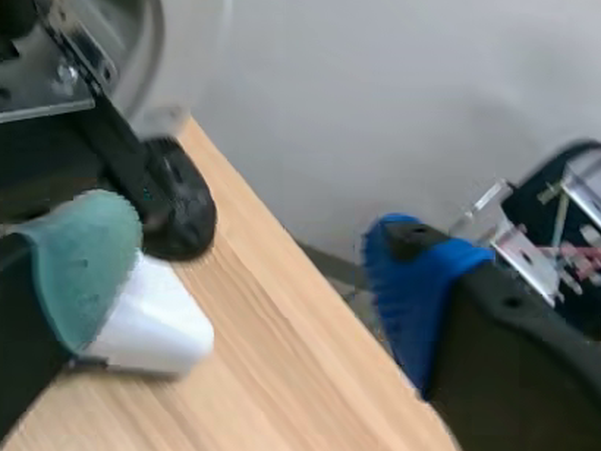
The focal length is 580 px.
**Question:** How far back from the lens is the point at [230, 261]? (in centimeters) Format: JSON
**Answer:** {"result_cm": 49}

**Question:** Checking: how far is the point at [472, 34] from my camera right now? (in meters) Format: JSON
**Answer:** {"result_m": 1.21}

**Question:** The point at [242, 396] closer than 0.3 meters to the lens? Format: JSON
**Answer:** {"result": false}

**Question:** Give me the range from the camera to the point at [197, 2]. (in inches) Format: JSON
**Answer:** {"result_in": 9}

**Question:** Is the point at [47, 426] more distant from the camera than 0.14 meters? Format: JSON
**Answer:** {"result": true}

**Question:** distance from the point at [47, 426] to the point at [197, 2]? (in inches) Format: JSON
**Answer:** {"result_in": 10}

